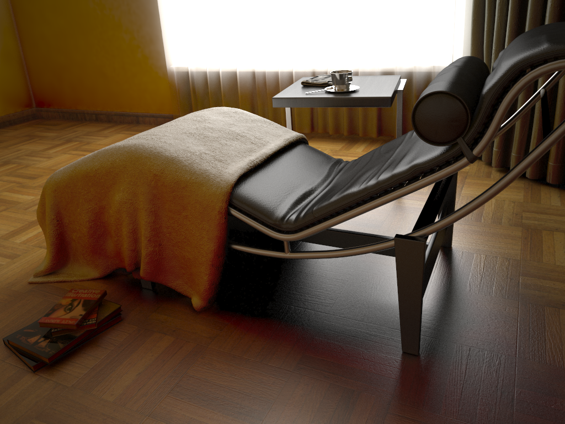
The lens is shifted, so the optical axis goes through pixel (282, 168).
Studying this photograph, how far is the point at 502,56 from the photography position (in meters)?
1.25

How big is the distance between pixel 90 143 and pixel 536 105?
2.89 metres

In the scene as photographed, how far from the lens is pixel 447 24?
2727mm

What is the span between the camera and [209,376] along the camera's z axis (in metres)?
1.27

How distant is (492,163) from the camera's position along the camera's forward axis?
2.50 meters

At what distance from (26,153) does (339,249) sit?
2892 millimetres

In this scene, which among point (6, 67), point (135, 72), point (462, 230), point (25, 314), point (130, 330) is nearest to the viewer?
point (130, 330)

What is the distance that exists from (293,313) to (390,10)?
200cm

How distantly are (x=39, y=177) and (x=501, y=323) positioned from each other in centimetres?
261

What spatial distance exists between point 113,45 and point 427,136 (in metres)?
3.38

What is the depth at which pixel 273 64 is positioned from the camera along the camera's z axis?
3259 millimetres

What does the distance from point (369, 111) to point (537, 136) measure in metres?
1.05

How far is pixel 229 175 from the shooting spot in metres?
1.47

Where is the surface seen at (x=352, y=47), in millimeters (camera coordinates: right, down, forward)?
(433, -740, 2997)

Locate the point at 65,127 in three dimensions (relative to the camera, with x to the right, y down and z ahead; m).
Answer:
(-1.83, -0.34, 4.12)

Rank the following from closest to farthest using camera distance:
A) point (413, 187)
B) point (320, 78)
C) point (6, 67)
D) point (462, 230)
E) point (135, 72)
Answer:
point (413, 187)
point (462, 230)
point (320, 78)
point (135, 72)
point (6, 67)

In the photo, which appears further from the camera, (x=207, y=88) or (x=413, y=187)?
(x=207, y=88)

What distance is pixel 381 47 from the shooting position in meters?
2.93

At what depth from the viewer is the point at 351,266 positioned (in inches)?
68.1

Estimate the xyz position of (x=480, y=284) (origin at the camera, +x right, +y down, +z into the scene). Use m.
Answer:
(0.64, 0.38, 1.58)

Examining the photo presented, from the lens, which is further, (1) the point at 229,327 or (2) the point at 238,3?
(2) the point at 238,3

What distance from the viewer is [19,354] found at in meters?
1.39

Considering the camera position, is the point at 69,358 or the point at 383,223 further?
the point at 383,223
